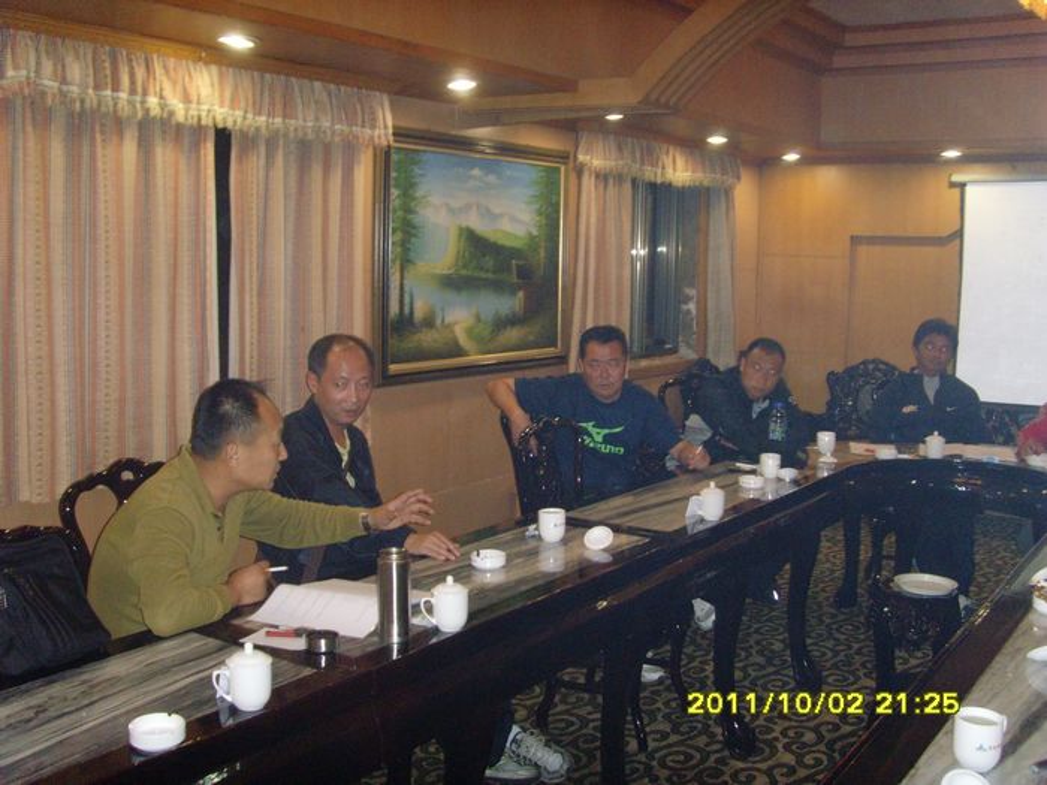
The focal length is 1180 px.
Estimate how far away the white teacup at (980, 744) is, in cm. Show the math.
Endpoints: (980, 706), (980, 773)
Physical size ≈ 10.1 cm
Apparent size = 773 - 706 = 67 px
Depth = focal length * physical size / apparent size = 1180 * 10.1 / 67 = 177.9 cm
